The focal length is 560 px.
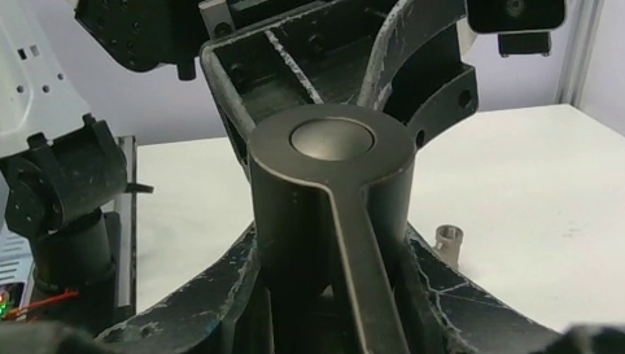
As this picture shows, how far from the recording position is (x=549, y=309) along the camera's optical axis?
19.31 inches

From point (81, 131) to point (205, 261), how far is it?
17.4 centimetres

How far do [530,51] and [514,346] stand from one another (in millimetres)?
206

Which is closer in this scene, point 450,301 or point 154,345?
point 154,345

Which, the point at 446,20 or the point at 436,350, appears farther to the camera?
the point at 446,20

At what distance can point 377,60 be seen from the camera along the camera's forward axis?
0.17m

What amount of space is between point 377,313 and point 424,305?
0.01 meters

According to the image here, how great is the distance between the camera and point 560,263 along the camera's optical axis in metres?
0.55

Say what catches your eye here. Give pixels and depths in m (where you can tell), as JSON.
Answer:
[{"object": "small stubby metal fitting", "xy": [450, 237], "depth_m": 0.517}, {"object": "dark grey water faucet", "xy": [328, 153]}]

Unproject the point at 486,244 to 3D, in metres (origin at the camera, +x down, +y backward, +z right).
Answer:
(0.070, -0.575, 0.182)

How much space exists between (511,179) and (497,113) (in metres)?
0.22

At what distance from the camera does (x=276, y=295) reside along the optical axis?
10.6 cm

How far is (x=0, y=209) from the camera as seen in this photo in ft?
2.07

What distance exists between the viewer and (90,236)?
491 mm

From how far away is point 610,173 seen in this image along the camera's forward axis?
0.71 meters

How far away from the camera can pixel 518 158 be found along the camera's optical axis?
745mm

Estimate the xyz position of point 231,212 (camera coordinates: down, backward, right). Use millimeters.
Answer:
(39, -629, -89)

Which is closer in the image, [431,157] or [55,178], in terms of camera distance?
[55,178]
